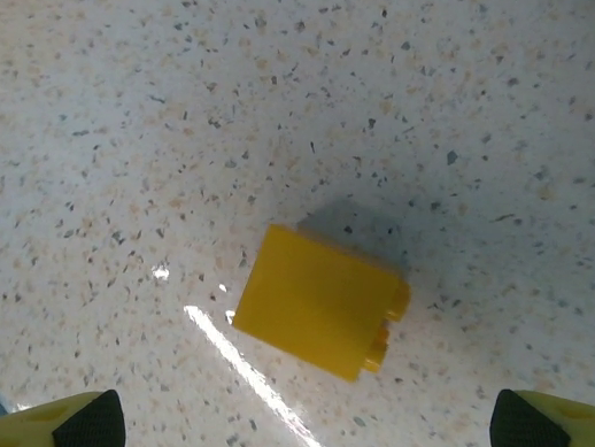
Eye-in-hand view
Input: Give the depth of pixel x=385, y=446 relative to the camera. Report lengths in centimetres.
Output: Pixel x=385, y=446 sits about 15 cm away.
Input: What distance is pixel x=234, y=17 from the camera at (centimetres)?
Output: Pixel x=234, y=17 sits about 16 cm away.
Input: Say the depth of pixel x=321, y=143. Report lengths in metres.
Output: Maybe 0.15 m.
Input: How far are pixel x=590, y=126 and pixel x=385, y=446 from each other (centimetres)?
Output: I'd say 12 cm.
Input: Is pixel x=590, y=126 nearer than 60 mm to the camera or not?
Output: No.
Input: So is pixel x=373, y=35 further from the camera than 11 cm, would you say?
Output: Yes.
